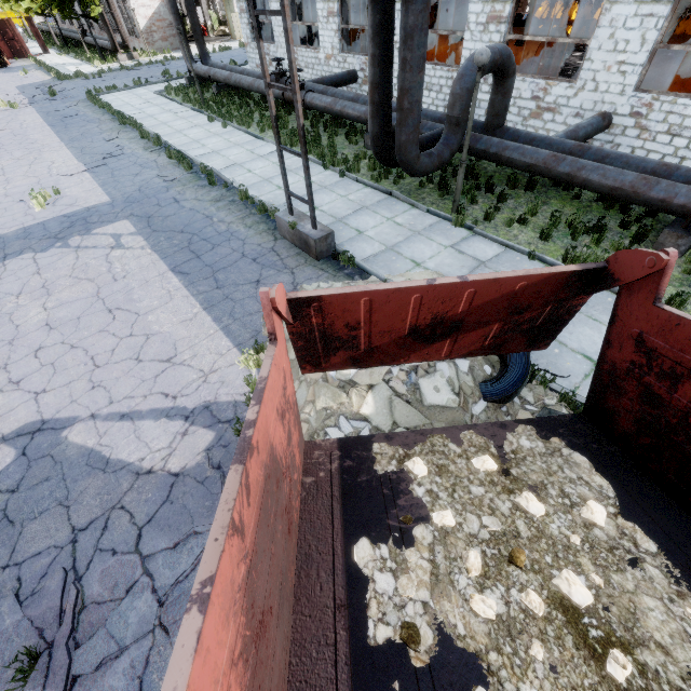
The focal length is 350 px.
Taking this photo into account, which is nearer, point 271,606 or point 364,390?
point 271,606

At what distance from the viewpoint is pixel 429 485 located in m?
2.98

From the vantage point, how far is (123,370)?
6.34 m

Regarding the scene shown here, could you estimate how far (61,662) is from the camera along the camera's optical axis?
3.62 metres

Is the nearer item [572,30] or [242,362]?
[242,362]

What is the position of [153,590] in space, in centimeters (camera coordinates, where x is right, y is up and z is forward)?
(-223, -285, 403)

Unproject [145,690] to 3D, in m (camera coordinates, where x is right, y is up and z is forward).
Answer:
(-2.01, -3.46, 3.46)

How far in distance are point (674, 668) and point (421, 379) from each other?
334 cm

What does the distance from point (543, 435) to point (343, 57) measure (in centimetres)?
2077

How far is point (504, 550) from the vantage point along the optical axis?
2445 mm

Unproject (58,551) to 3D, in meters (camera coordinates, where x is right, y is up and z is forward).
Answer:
(-3.62, -2.60, 4.37)

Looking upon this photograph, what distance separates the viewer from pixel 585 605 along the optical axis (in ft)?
6.90

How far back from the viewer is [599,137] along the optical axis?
11.1 metres

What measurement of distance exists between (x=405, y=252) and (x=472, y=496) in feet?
21.5

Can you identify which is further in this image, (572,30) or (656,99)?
(572,30)

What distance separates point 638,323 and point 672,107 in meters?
11.4

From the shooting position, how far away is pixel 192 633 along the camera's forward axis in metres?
1.01

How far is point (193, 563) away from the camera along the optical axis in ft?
13.7

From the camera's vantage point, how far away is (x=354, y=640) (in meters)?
2.08

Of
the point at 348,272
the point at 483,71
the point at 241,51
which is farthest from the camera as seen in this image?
the point at 241,51

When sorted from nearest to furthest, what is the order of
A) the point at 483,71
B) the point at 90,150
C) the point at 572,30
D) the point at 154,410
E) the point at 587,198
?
the point at 154,410 → the point at 483,71 → the point at 587,198 → the point at 90,150 → the point at 572,30

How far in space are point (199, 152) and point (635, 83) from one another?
14.7m

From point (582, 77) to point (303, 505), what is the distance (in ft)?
47.8
